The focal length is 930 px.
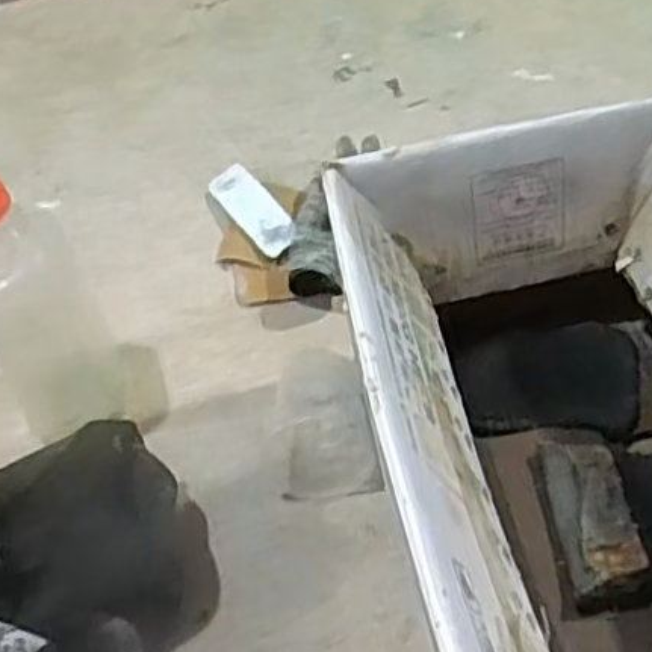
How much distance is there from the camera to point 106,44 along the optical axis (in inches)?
40.34

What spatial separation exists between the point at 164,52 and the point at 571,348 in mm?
576

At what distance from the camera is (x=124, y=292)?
2.645 feet

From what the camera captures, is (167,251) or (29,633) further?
(167,251)

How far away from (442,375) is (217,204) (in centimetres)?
35.6

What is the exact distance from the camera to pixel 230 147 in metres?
0.904

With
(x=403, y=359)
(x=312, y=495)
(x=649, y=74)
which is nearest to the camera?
(x=403, y=359)

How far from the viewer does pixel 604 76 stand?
0.893 m

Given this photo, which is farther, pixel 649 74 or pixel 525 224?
pixel 649 74

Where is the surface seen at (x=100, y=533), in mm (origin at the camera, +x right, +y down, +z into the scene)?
(-134, 123, 562)

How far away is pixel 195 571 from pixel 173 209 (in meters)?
0.368

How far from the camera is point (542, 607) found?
1.805 feet

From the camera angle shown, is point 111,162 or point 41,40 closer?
point 111,162

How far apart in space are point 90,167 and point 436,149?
0.451 meters

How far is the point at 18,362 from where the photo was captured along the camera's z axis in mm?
627

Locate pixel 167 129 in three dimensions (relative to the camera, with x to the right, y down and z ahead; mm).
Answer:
(-159, -197, 932)

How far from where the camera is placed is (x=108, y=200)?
88.2 cm

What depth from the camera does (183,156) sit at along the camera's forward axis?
0.906m

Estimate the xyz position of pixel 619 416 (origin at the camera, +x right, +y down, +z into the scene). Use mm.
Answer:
(201, 62, 630)

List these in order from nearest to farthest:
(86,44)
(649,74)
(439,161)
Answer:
(439,161) → (649,74) → (86,44)

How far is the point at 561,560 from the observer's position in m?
0.563

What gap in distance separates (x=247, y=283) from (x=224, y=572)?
0.256 m

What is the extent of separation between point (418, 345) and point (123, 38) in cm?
64.7
